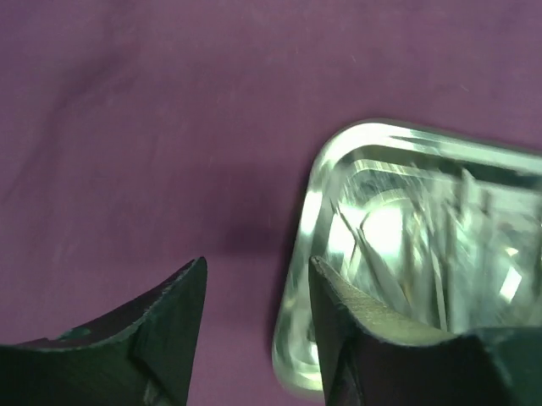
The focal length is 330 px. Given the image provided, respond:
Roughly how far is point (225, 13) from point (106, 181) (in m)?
0.093

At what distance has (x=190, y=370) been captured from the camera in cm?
10.9

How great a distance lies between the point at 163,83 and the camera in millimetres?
145

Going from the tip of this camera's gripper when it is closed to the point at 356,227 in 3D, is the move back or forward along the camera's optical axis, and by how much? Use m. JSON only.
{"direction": "forward", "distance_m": 0.028}

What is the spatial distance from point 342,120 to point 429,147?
1.93 inches

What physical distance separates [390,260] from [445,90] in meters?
0.092

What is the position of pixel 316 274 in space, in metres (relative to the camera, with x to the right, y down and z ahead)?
(0.014, 0.025, 0.120)

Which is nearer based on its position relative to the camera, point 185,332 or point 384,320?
point 384,320

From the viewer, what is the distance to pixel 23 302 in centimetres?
16.8

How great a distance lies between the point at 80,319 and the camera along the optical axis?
0.571 feet

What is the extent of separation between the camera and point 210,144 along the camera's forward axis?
0.155m

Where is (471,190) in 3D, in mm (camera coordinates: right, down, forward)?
(106, -8, 179)

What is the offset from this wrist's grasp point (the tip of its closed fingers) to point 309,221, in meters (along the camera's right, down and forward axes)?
(0.025, -0.016, 0.023)

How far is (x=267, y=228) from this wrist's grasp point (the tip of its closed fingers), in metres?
0.026

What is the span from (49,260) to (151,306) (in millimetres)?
108

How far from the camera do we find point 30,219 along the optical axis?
6.13 inches

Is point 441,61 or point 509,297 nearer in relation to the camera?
point 441,61

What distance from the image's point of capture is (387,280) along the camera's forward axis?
0.600 ft

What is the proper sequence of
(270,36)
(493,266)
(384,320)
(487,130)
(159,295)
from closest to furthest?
(384,320) < (159,295) < (270,36) < (487,130) < (493,266)

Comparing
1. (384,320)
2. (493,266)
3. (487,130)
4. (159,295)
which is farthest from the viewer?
(493,266)

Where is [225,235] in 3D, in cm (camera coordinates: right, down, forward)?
(-2.6, 1.5, 17.0)

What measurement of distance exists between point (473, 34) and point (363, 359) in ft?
0.548

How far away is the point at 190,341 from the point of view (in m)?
0.109

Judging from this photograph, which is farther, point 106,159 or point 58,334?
point 58,334

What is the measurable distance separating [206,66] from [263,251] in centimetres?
9.4

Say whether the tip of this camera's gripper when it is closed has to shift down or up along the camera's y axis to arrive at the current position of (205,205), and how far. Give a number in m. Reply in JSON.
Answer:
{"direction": "up", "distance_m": 0.025}

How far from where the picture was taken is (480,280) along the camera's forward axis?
0.193 m
